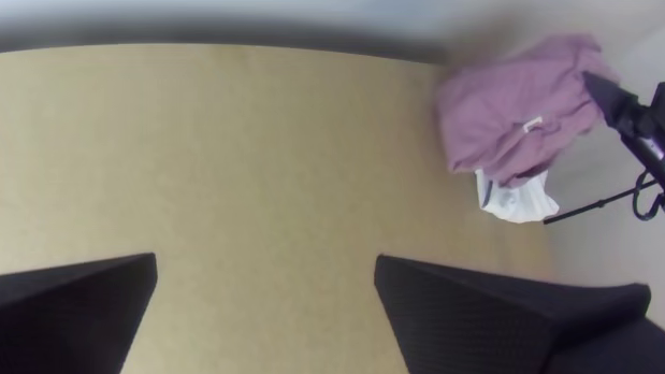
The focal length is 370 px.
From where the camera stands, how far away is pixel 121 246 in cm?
25.9

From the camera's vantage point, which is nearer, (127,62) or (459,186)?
(127,62)

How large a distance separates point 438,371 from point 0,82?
1.232 ft

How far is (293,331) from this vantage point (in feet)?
1.06

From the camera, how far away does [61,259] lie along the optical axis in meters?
0.23

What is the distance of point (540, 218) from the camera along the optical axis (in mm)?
638

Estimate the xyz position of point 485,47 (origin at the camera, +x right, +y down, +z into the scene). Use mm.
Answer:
(412, -351, 866)

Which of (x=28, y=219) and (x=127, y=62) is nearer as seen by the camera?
(x=28, y=219)

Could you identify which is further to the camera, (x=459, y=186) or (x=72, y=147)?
(x=459, y=186)

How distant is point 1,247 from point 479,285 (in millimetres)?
309

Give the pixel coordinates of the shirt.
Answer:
(516, 104)

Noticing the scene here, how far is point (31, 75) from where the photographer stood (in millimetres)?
243

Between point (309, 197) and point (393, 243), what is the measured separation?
0.12 metres

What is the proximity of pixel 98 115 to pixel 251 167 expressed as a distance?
0.15 m

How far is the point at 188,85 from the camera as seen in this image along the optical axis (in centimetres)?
33.7

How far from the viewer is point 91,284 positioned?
63 millimetres

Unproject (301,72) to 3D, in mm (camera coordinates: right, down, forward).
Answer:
(-35, -137, 430)

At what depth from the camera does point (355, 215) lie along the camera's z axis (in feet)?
1.34
